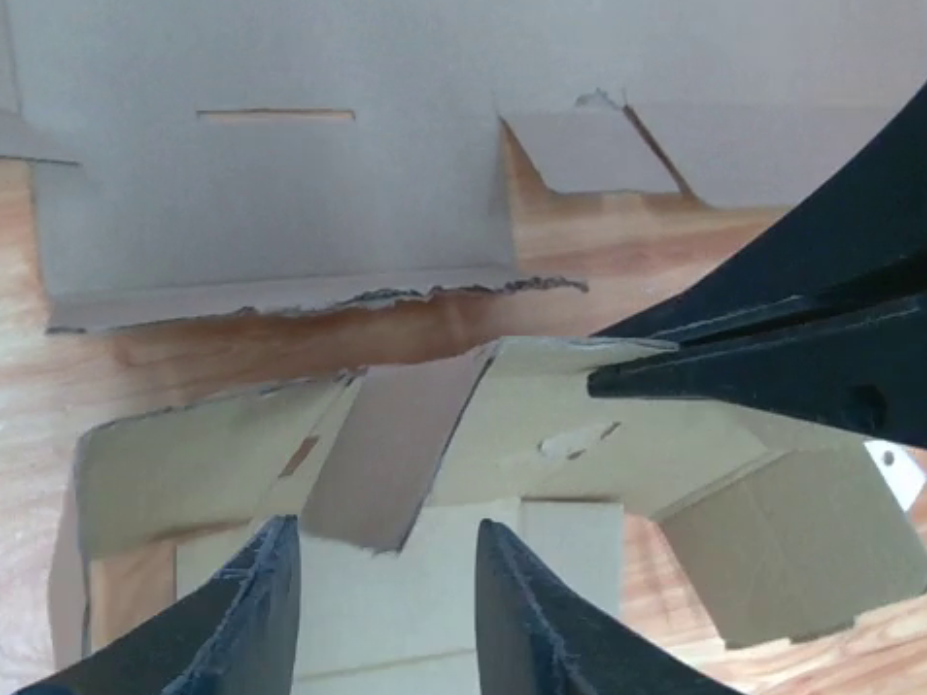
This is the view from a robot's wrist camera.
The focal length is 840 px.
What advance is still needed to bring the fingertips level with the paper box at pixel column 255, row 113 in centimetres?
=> 20.8
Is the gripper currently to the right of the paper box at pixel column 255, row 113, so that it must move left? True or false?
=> True
